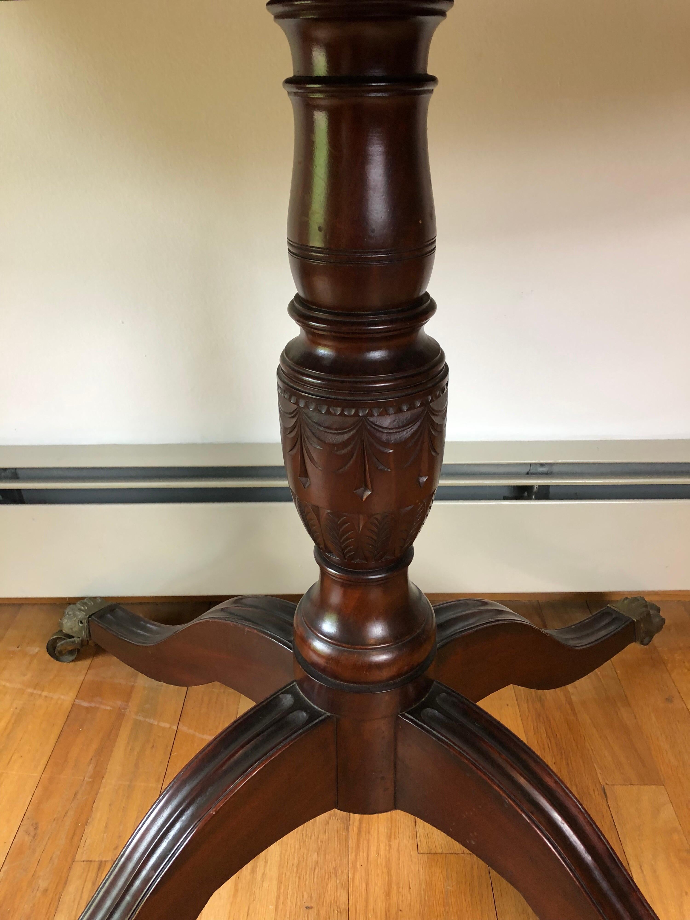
- the brass caster at 74,629 camera distance (cm): 95
- the curved leg at 532,649 camera range (cm): 87
- estimated depth of the spot at 53,583 (cm): 100
- the spot at 314,212 depth from viewpoint (cm): 61
- the spot at 663,682 or the spot at 142,42 farther away: spot at 663,682
- true distance the brass caster at 74,629 to the curved leg at 532,649 (cm): 40
